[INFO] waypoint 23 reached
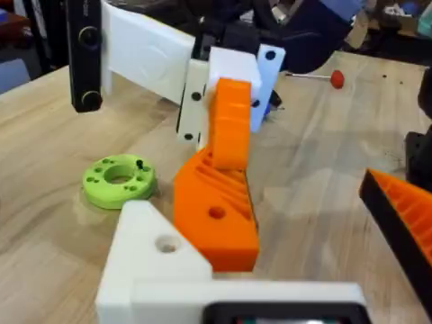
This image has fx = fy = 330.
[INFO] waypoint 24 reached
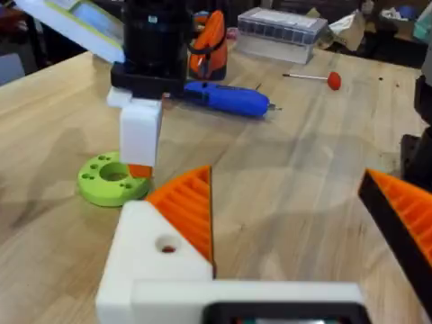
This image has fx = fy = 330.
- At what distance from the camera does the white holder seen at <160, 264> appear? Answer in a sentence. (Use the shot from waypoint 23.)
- The scene depth at the white holder seen at <160, 264> is 0.133 m.
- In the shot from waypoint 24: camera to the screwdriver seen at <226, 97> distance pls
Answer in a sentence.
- Measured from the camera, the screwdriver seen at <226, 97> is 0.563 m away.
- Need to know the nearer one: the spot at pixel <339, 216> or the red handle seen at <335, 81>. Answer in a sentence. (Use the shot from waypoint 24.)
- Comparing how far the spot at pixel <339, 216> and the red handle seen at <335, 81> are from the camera, the nearer is the spot at pixel <339, 216>.
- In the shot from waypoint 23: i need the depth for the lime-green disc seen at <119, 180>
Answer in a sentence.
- The lime-green disc seen at <119, 180> has a depth from the camera of 0.425 m.
